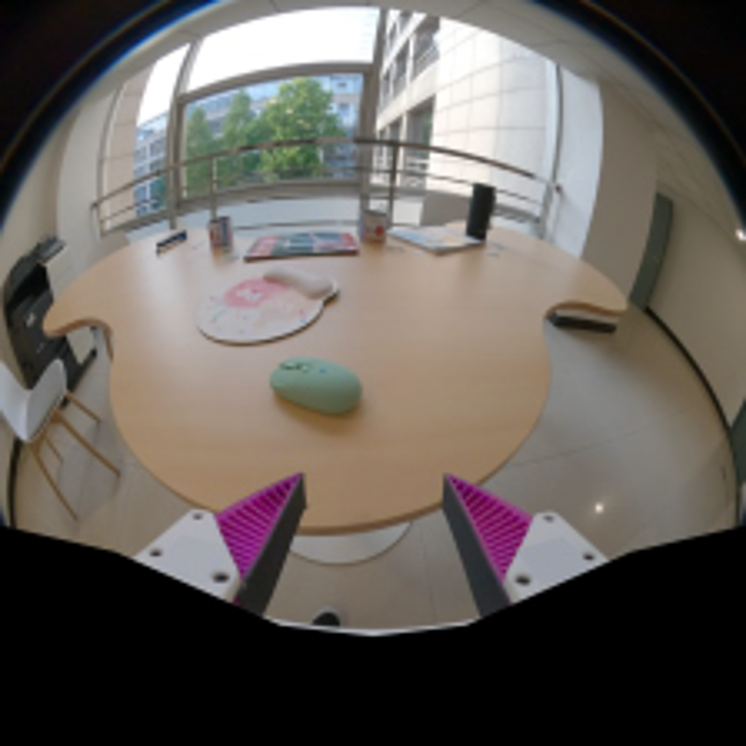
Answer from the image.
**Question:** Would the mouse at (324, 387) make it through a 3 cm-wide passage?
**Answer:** nope

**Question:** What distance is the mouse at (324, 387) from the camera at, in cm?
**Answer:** 28.9 cm

